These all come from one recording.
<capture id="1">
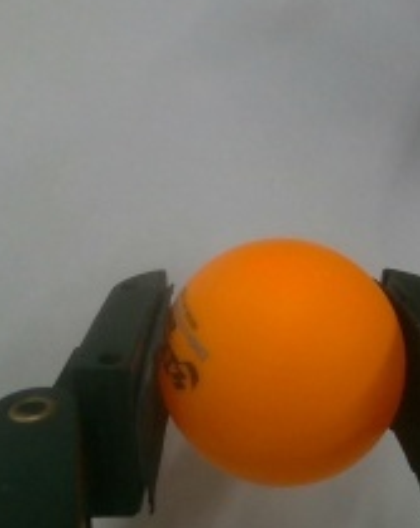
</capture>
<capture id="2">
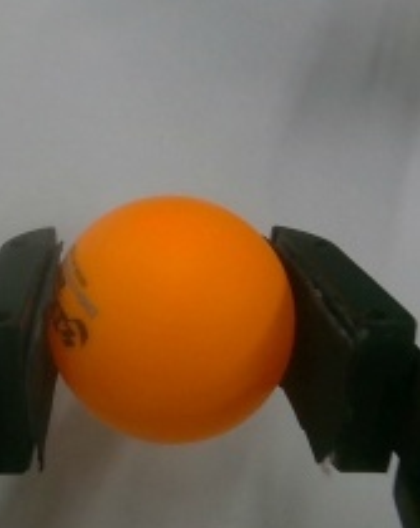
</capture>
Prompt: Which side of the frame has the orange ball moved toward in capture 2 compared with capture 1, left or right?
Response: left

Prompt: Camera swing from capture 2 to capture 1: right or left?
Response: left

